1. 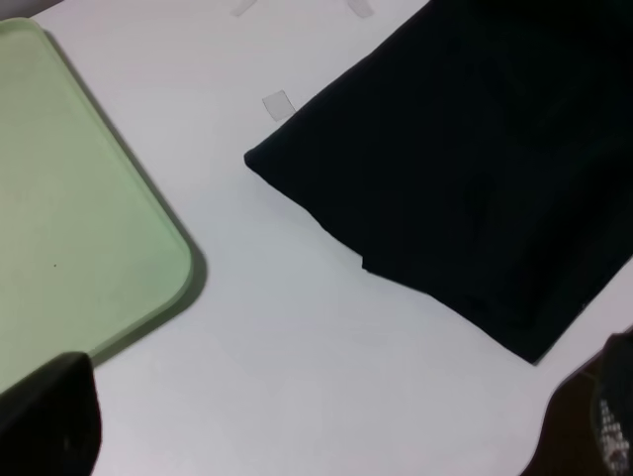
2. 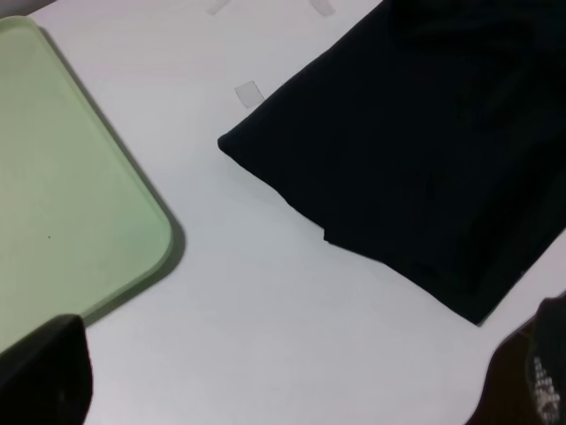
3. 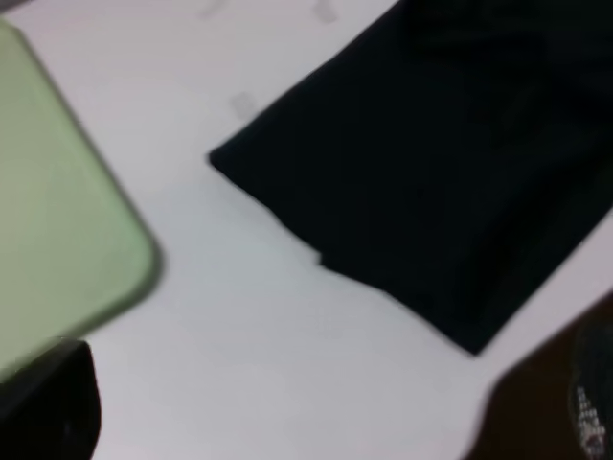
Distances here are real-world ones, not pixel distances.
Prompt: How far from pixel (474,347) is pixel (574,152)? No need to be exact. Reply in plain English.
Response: Pixel (574,152) and pixel (474,347) are 17 cm apart.

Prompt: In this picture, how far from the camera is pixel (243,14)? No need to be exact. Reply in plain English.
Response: Seen from the camera, pixel (243,14) lies at a depth of 54 cm.

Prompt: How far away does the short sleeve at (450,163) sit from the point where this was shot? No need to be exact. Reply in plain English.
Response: From where the picture was taken, the short sleeve at (450,163) is about 42 cm away.

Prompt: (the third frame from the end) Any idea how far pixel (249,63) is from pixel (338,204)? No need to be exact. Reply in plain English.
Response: distance from pixel (249,63) to pixel (338,204) is roughly 17 cm

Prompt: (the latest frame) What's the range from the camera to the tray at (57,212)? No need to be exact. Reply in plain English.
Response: The depth of the tray at (57,212) is 43 cm.

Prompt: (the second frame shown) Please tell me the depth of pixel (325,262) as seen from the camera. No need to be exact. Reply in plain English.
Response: The camera sees pixel (325,262) at a depth of 39 cm.

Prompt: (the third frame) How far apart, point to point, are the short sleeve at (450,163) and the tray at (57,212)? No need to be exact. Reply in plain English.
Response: In the real scene, the short sleeve at (450,163) and the tray at (57,212) are separated by 29 cm, point to point.

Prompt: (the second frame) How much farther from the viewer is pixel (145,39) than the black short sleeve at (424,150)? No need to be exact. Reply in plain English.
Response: The front-to-back separation from the black short sleeve at (424,150) back to pixel (145,39) is 12 cm.

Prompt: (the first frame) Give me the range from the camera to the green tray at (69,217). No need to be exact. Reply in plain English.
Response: The green tray at (69,217) appears at a camera distance of 44 cm.

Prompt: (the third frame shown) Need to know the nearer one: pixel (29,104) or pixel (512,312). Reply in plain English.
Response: Looking at pixel (29,104) and pixel (512,312), the camera sits closer to pixel (512,312).

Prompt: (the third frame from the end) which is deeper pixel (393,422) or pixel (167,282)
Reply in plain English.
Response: Ranking pixel (393,422) and pixel (167,282) by depth, the farther comes out as pixel (167,282).

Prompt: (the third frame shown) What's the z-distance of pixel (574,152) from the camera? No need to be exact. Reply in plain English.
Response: The picture puts pixel (574,152) at a depth of 42 cm.

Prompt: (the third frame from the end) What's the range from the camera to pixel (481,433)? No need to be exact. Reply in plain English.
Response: The range from the camera to pixel (481,433) is 34 cm.

